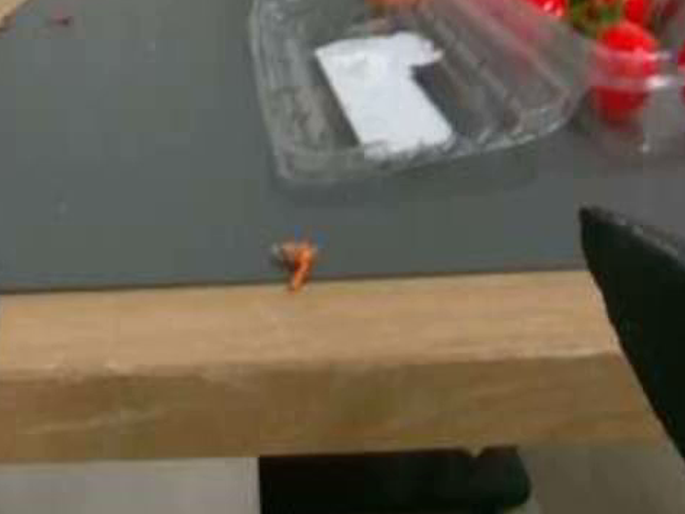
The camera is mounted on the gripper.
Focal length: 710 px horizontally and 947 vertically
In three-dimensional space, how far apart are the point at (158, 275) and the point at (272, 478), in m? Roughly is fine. 1.03
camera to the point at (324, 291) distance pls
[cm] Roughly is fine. 20
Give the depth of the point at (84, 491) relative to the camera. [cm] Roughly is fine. 103
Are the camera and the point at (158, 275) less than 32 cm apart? yes
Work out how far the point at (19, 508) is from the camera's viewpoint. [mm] 1026
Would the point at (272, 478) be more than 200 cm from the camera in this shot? no
